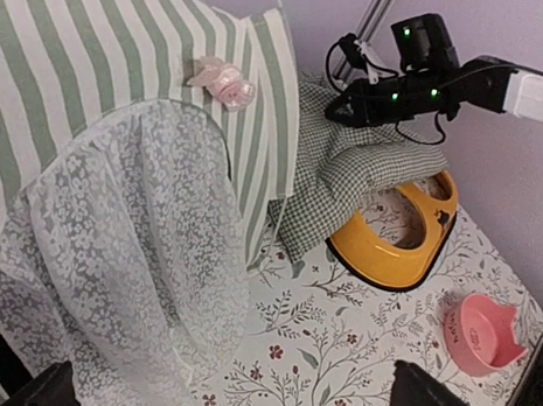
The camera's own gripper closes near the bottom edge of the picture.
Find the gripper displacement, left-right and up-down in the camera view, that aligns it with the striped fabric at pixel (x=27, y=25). left 81 millimeters, up 88 millimeters
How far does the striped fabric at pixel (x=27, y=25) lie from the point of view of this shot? 133 millimeters
